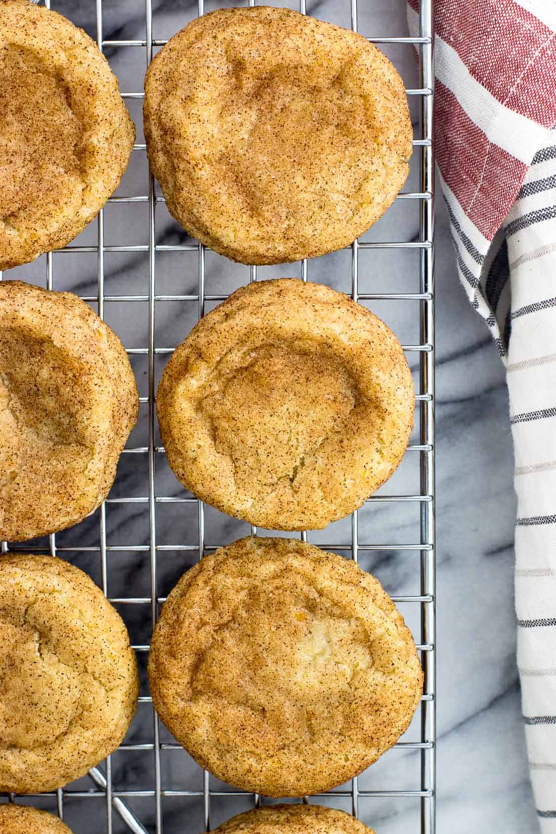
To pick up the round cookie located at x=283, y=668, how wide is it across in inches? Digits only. 3
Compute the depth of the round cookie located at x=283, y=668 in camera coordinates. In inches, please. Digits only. 15
